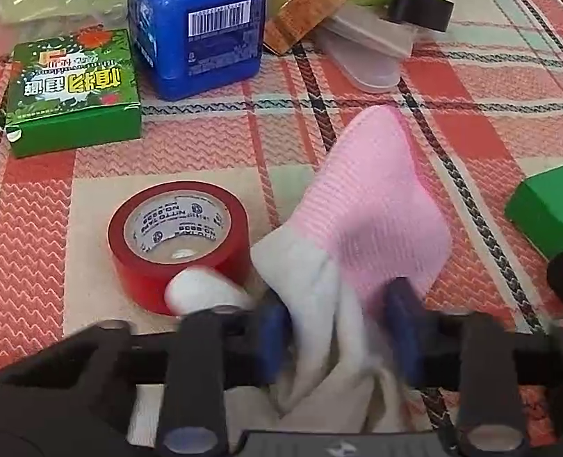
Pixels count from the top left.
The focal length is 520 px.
Which is the more distant of the green patterned box at (74, 94) and the surface at (185, 413)?
Answer:
the green patterned box at (74, 94)
How far does the surface at (185, 413) sit from the green patterned box at (74, 94)? Roughly is fine.
Answer:
about 17 cm
The blue cube box at (196, 14) or the white sock at (199, 292), which one's closer?
Answer:
the white sock
Work out how far the black tape roll at (422, 7) is from the camera's viewpoint. Roughly is fine.
Answer:
about 27 cm
I'd like the distance from the camera to the red tape roll at (178, 236). Roughly is fine.
Answer:
about 18 cm
What's the depth of the surface at (77, 284) in this frame? Roughly is fine.
Answer:
about 17 cm
How much farther from the camera is the surface at (518, 248) than the surface at (69, 402)? Roughly is fine.
Answer:
about 13 cm
